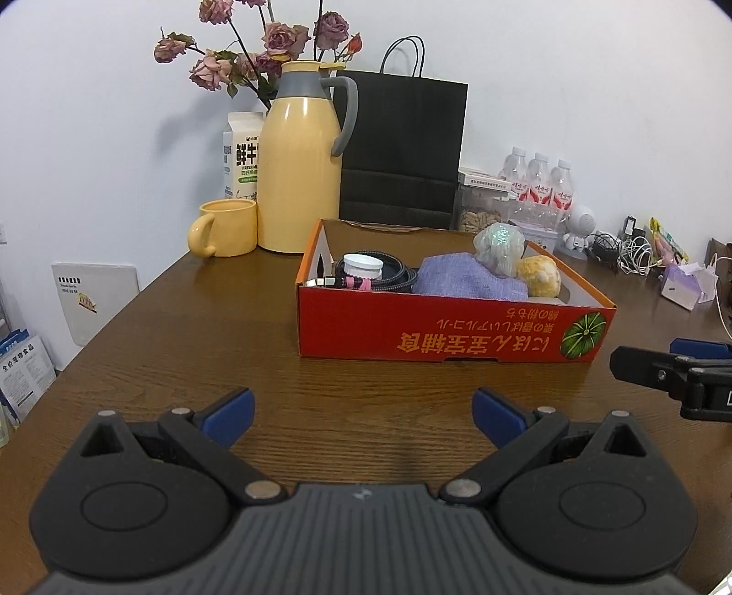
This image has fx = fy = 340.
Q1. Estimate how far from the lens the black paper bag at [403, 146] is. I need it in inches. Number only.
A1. 23.4

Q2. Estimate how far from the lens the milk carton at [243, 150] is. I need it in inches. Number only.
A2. 21.0

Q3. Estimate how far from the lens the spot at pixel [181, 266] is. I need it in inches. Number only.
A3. 18.5

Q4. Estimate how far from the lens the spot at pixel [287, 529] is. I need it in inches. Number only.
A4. 1.9

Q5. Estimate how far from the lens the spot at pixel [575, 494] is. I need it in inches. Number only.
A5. 2.0

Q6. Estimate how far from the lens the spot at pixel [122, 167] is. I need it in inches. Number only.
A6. 27.2

